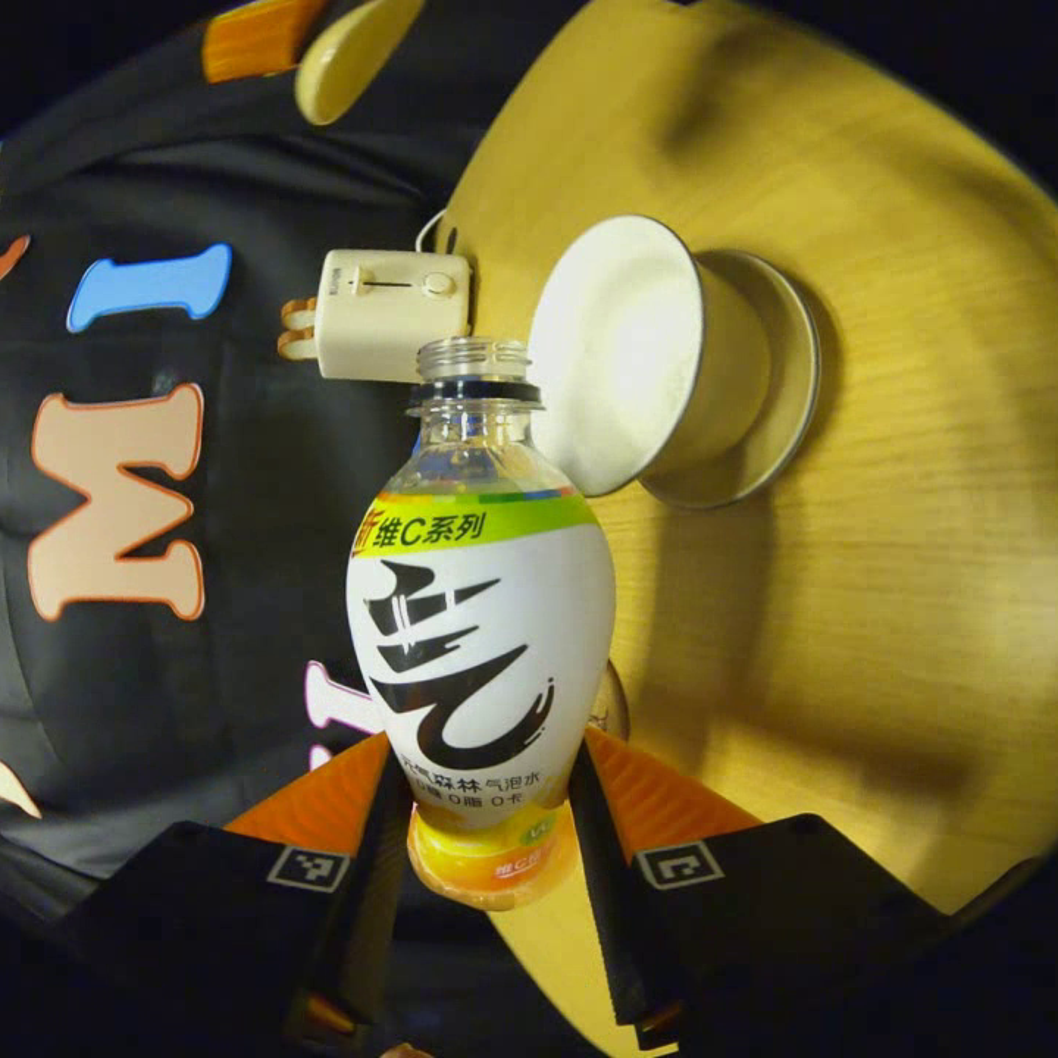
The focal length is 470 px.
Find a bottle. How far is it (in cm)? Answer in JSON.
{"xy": [481, 567], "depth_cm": 7.6}
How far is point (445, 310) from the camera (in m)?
0.402
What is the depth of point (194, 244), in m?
0.499
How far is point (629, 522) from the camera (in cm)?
18.0
